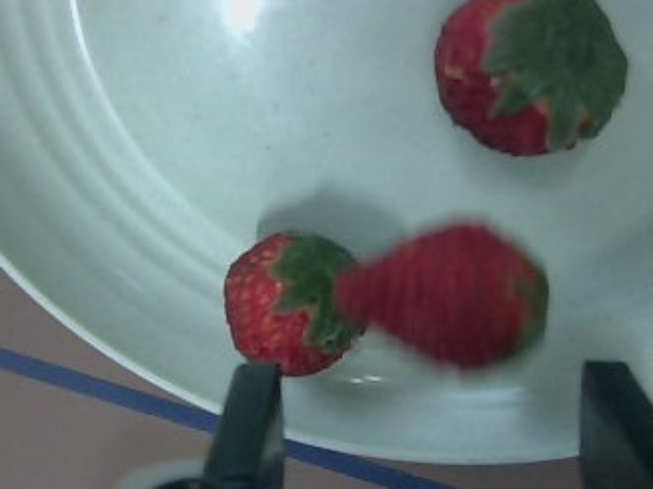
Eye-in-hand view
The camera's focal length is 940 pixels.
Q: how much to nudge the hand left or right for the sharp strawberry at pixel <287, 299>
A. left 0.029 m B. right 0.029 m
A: A
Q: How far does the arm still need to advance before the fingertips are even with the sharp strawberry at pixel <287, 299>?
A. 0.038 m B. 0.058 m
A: A
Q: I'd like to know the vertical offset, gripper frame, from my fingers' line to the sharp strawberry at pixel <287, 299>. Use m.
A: Up 0.006 m.
